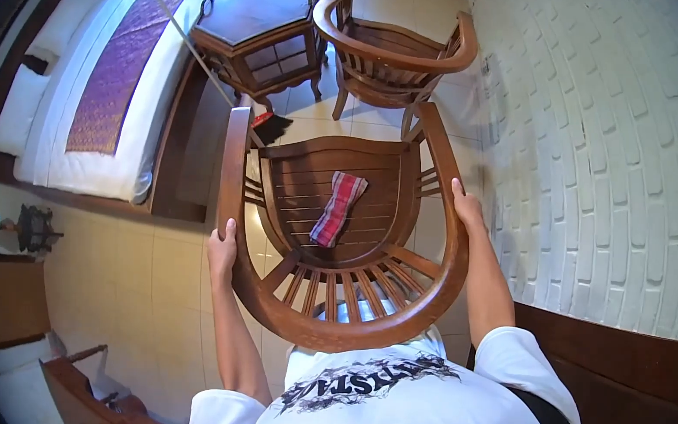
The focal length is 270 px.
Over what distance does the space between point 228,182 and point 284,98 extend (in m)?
1.041

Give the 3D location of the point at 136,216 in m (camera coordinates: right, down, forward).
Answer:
(-0.832, 0.020, 0.855)

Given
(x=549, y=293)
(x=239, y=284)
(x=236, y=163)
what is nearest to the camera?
(x=239, y=284)

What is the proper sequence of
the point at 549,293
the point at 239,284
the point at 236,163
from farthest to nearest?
the point at 549,293 → the point at 236,163 → the point at 239,284

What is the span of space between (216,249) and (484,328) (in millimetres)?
519

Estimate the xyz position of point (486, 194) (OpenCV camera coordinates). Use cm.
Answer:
(82.0, -9.8, 131.0)

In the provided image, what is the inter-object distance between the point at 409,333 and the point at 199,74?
1.311 metres

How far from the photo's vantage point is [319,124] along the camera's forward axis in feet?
4.616

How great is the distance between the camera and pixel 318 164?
35.94 inches

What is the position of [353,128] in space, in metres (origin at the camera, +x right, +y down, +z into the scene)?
(0.074, -0.453, 1.385)

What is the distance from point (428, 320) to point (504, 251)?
0.873m

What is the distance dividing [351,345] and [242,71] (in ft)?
3.479

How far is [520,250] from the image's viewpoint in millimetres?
979

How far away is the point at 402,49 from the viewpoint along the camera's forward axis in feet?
3.201

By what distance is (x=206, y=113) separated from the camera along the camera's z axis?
3.688ft

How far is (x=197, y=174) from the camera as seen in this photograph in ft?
3.890

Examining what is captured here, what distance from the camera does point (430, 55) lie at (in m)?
0.976

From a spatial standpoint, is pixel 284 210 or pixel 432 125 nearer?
pixel 432 125

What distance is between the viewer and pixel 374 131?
1.376 metres

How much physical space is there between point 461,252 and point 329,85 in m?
1.241

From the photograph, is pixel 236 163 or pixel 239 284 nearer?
pixel 239 284

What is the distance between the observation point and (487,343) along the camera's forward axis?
1.011ft
